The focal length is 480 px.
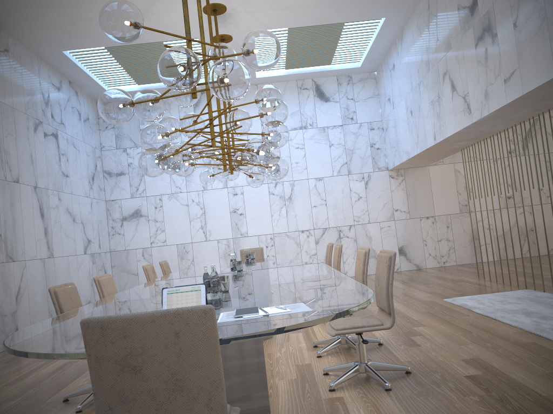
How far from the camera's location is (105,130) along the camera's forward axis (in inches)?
466

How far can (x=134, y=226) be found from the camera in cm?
1171

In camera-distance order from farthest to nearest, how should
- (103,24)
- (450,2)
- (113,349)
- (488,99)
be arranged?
(450,2) → (488,99) → (103,24) → (113,349)

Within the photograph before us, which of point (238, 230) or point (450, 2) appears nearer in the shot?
point (450, 2)

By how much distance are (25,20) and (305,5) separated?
4.50m

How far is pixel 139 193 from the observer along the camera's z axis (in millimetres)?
11755

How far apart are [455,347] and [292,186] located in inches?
302

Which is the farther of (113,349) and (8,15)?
(8,15)

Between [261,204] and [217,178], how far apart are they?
1.23 metres

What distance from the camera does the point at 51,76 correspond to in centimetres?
941

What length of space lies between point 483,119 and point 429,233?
546 cm

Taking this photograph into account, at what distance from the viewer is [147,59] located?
32.3 feet

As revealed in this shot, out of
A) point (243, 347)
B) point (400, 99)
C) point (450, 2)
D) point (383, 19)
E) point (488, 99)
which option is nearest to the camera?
point (243, 347)

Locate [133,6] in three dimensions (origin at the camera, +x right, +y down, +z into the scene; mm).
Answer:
(-926, -1304, 3104)

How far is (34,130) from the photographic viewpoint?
847cm

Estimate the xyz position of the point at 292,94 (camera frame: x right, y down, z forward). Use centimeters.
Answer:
(40, -282, 1193)

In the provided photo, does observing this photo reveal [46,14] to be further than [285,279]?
Yes

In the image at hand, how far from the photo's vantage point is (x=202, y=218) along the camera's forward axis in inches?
462

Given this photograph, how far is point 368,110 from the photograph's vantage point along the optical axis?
11.9 metres

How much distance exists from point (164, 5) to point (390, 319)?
6.16 m

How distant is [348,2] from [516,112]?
3419 millimetres

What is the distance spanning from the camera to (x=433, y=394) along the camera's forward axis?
3.32 meters

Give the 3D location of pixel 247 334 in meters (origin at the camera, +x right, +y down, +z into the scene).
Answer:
(-0.12, 0.51, 1.93)
